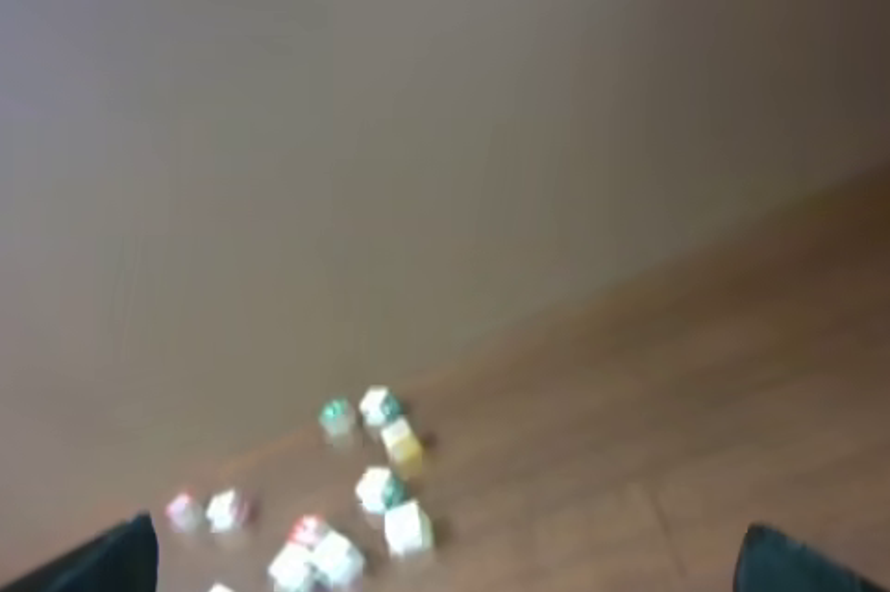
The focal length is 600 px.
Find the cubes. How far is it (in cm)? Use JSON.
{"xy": [382, 498], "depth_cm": 55.1}
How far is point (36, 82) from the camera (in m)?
0.555
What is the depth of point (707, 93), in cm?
62.1
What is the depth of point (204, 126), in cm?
58.8
